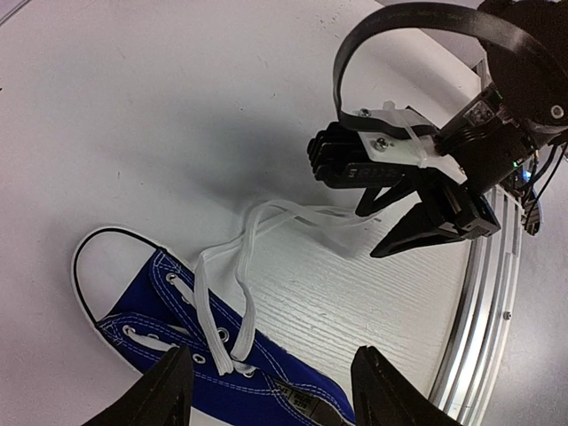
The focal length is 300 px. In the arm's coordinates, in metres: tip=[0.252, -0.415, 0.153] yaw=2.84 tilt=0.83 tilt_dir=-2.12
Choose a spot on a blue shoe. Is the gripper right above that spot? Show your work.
Blue shoe: pixel (135, 287)
Where the gripper would land: (241, 340)
Offset right in the image ≈ -0.070 m
Offset up in the image ≈ 0.030 m
Image right, in the arm's axes = (cos(yaw), sin(yaw)) = (cos(2.84), sin(2.84)) = (-0.955, 0.297)
Image up, in the arm's axes = (-sin(yaw), cos(yaw)) = (-0.297, -0.955)
Move = offset right · image right + offset up · image up = -0.070 · (-0.955, 0.297) + 0.030 · (-0.297, -0.955) = (0.058, -0.049) m
New position = tip + move = (0.252, -0.415) + (0.058, -0.049) = (0.310, -0.464) m
Distance to move = √(0.058² + (-0.049)²) = 0.076 m
Lined up (within 0.02 m)? 0.076 ≥ 0.02, so no
